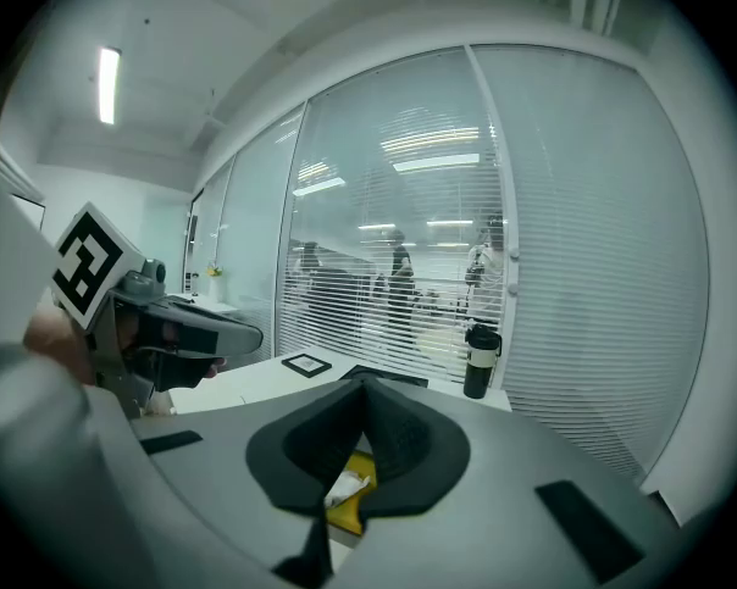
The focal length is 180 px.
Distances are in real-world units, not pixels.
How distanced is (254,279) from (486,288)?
125.3 cm

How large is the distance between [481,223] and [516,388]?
0.55 metres

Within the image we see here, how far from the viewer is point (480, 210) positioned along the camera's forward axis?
51.6 cm

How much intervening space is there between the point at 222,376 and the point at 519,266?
95.3 cm

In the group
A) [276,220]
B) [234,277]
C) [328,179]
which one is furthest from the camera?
[234,277]

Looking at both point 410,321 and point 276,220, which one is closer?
point 410,321

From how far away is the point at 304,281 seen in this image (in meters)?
0.88

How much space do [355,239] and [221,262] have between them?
1428 millimetres

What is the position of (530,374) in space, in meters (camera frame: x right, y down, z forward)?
(0.504, 0.257, 0.444)

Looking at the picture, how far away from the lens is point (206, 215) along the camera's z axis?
1.74 meters

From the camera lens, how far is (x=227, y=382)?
16.73 inches

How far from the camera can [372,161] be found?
69.0cm

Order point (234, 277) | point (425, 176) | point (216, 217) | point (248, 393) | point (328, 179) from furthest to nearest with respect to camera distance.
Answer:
point (216, 217)
point (234, 277)
point (328, 179)
point (425, 176)
point (248, 393)

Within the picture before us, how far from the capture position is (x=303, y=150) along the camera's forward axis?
900 millimetres

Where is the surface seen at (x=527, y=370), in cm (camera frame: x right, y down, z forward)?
(49.5, 24.1, 45.0)

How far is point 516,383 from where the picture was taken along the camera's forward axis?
1.521 ft

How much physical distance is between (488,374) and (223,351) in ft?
1.88

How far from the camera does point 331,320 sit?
802 millimetres

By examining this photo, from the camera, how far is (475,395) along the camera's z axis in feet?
1.46

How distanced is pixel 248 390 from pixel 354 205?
765mm

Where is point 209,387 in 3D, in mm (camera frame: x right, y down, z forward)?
(-427, 254, 377)

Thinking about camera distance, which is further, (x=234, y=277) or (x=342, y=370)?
(x=234, y=277)

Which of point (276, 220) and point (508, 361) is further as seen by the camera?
point (276, 220)
